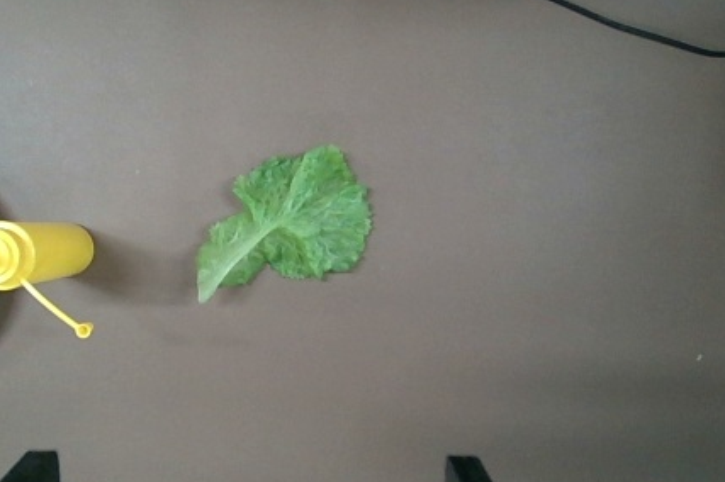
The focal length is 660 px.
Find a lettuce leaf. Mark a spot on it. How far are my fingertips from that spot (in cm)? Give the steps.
Where the fingertips would meet: at (258, 471), depth ≈ 16.4 cm
Lettuce leaf: at (303, 224), depth ≈ 57.0 cm
Forward = object depth - fingertip depth = 57.0 - 16.4 = 40.6 cm
Right of the fingertips ≈ 1.2 cm
Down from the fingertips ≈ -6.6 cm
Distance = √(forward² + right² + down²) = √(40.6² + 1.2² + (-6.6)²) = 41.2 cm
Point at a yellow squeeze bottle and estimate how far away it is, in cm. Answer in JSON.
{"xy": [9, 255], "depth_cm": 43.8}
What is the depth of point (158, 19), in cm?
58.6
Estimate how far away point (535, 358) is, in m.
0.592
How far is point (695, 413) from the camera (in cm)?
59.3
